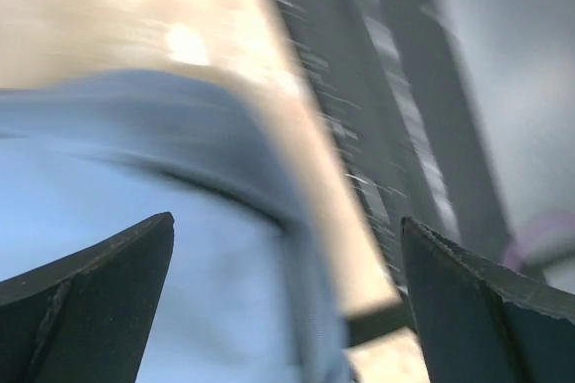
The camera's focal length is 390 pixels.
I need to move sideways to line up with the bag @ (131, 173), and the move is 0.103 m left.
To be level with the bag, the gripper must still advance 0.078 m.
